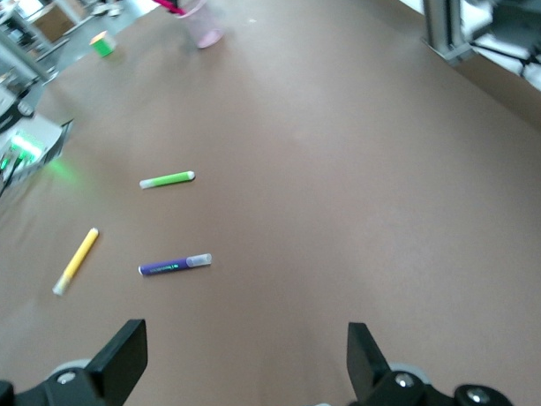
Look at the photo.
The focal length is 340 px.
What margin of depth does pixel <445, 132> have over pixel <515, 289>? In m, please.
Approximately 0.133m
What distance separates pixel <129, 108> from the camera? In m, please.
Approximately 0.955m
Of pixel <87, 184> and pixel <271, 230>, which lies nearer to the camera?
Pixel <271, 230>
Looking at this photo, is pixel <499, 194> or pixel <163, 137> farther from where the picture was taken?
Pixel <163, 137>
